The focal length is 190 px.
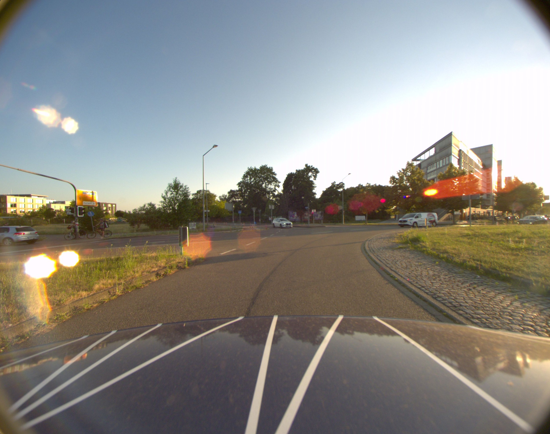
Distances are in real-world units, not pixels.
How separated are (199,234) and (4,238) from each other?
13.7 metres

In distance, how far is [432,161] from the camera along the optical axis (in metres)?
75.0

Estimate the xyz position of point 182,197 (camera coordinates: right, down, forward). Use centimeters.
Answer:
(-1427, -331, 2952)

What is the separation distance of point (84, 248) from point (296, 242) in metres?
13.6

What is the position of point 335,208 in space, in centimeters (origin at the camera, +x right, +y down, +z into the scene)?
(1774, -314, 5781)

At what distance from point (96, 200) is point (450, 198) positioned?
55.5 m

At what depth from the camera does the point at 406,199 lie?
38.3m

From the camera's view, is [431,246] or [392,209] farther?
[392,209]

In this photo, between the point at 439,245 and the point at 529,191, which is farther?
the point at 529,191

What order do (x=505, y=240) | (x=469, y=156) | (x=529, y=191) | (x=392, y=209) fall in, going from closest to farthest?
(x=505, y=240), (x=392, y=209), (x=529, y=191), (x=469, y=156)

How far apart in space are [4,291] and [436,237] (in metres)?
16.7

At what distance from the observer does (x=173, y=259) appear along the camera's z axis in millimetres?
7155

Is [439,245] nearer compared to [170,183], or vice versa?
[439,245]

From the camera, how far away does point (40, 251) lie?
11818 millimetres

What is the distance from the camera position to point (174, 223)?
29.0 m

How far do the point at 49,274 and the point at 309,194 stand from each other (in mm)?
45332

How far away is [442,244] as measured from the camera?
8.55 meters

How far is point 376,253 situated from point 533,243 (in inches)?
263

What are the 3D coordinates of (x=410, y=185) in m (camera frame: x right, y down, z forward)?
(27.41, -6.73, 39.26)

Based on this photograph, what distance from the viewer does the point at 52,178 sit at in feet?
52.4

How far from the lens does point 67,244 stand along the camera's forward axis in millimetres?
15574

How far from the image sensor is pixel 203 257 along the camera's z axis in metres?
8.29

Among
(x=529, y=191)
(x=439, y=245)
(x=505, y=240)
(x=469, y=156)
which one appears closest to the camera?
(x=439, y=245)
